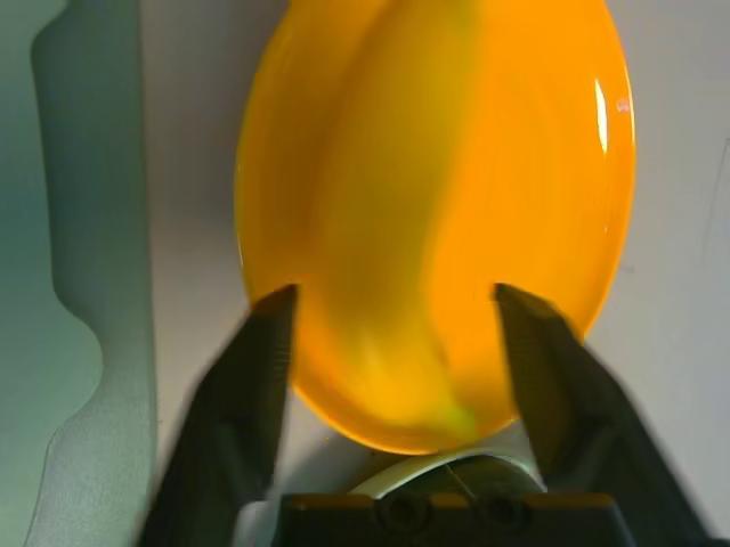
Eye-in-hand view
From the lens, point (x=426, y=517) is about 6.1 cm away.
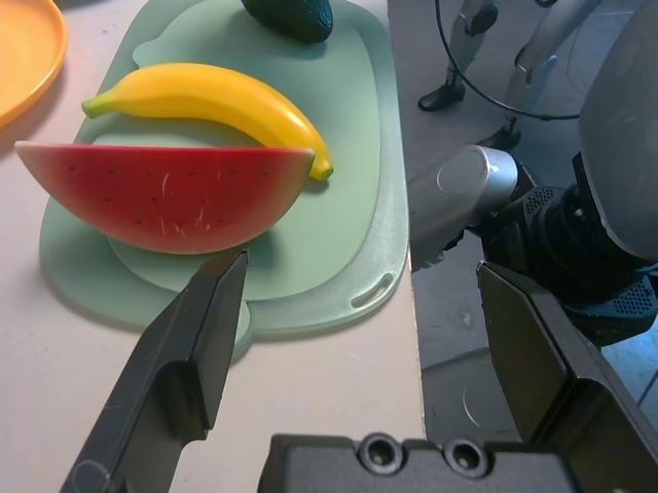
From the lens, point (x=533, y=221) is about 46.4 cm away.
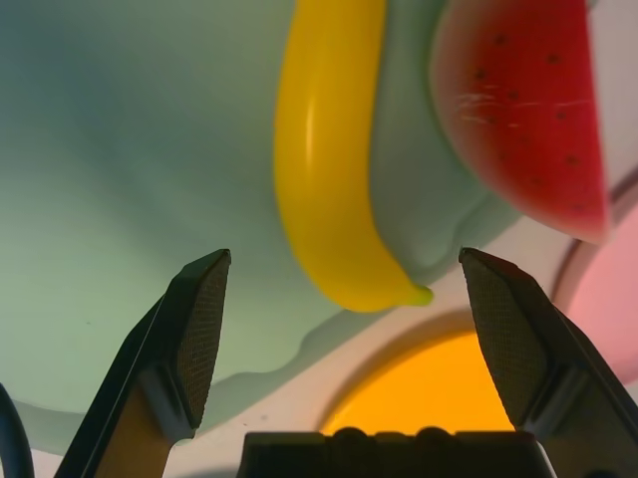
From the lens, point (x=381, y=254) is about 18.2 cm away.
